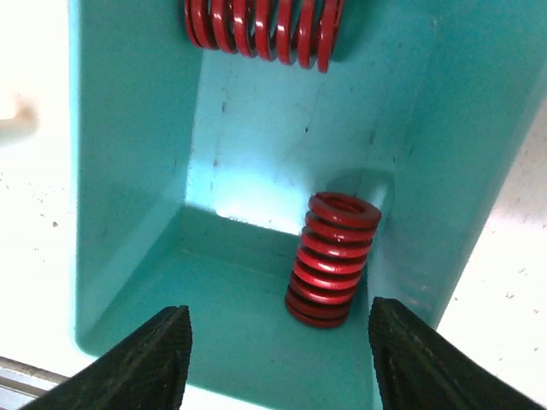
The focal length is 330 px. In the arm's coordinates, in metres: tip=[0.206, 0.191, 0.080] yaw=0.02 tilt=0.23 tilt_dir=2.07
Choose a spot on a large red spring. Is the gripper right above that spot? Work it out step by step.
Large red spring: at (337, 235)
Where the gripper would land: (290, 234)
Error right in the picture ≈ 0.019 m
Error up in the picture ≈ 0.012 m
Picture right, in the arm's axes = (cos(yaw), sin(yaw)) = (cos(0.02), sin(0.02)) = (1.000, 0.020)
Picture up, in the arm's axes = (-sin(yaw), cos(yaw)) = (-0.020, 1.000)
Move = error right * picture right + error up * picture up = 0.019 * (1.000, 0.020) + 0.012 * (-0.020, 1.000) = (0.019, 0.012) m
Target = tip + move = (0.206, 0.191) + (0.019, 0.012) = (0.225, 0.203) m
Length of the move = sqrt(0.019^2 + 0.012^2) = 0.022 m
Lined up (within 0.02 m)? 0.022 >= 0.02, so no
